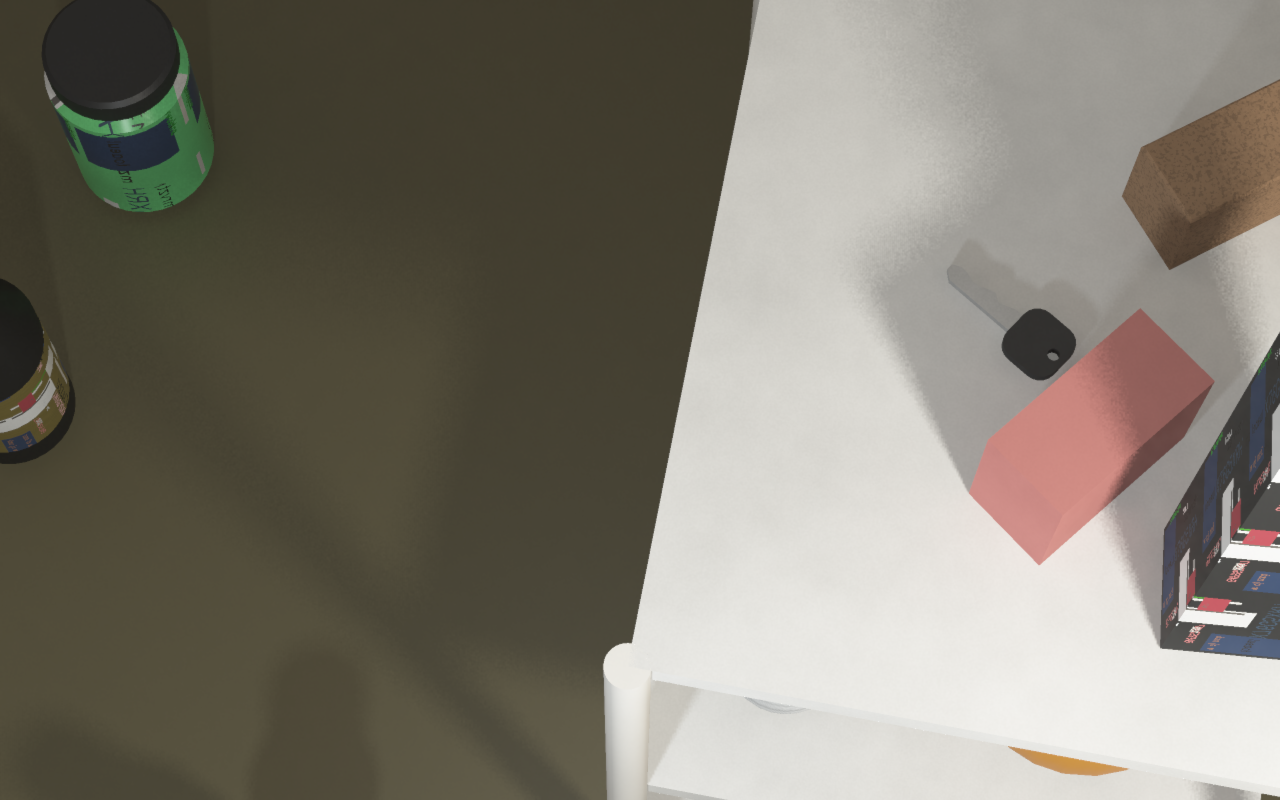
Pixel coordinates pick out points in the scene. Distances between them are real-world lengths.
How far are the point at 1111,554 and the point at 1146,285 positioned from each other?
3.56 inches

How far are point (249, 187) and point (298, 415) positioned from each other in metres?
0.111

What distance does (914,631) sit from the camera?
844 mm

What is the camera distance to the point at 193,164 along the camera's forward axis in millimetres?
1216

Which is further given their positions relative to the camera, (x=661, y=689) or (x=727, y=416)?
(x=661, y=689)

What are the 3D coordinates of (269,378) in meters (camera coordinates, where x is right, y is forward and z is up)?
(-0.160, 1.210, 0.009)

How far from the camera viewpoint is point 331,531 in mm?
1185

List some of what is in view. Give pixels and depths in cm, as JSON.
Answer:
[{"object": "jar", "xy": [127, 102], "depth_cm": 114.2}, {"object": "key", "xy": [1020, 329], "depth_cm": 87.4}]

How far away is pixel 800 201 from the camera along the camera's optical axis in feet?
2.931

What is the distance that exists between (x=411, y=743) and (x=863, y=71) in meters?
0.386

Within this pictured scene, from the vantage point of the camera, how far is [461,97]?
4.126 feet

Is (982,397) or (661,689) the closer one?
(982,397)

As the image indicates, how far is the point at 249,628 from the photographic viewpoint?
117.0 centimetres

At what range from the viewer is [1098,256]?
88.7cm

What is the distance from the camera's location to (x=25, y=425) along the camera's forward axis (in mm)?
1162

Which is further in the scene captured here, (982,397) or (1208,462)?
(982,397)

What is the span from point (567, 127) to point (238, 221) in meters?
0.152

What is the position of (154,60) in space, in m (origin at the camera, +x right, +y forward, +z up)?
(-0.199, 1.147, 0.139)
